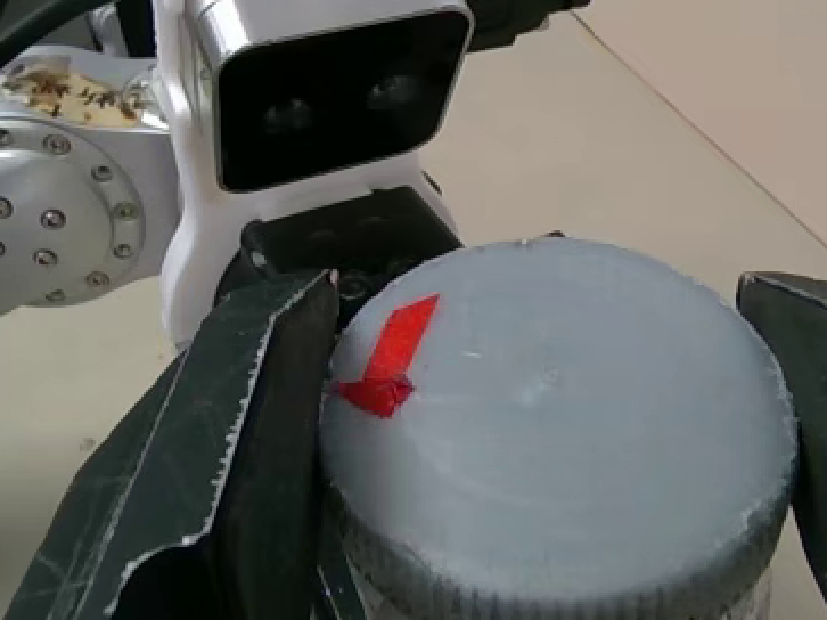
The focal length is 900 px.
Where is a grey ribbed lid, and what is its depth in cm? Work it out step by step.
Pixel: (568, 502)
Edges: (324, 452), (793, 452)
Size in pixels = 793 - 324 = 469 px
Real size ≈ 4.3 cm
Distance = focal length · real size / size in pixels = 900 · 4.3 / 469 = 8.3 cm
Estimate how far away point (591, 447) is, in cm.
8.2
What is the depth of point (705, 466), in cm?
8.0
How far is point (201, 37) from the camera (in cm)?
13.6
